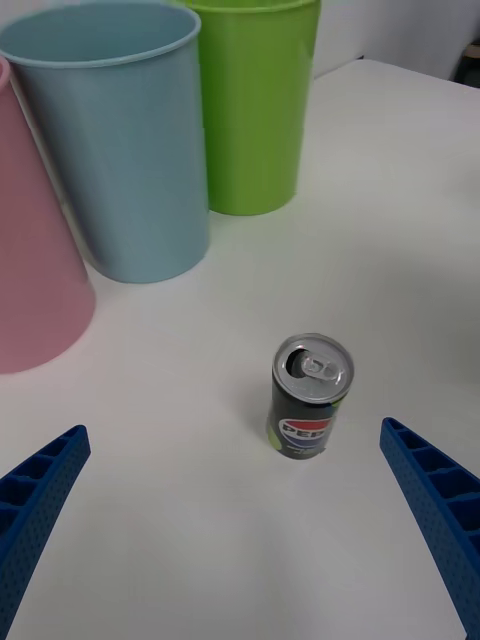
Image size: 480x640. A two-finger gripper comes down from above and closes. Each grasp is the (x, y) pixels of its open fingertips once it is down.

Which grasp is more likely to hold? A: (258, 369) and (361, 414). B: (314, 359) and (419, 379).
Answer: A

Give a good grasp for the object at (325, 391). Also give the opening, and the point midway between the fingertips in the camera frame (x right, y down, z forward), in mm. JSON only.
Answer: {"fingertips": [[257, 377], [362, 400]], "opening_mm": 74, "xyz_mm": [49, 46, 273]}

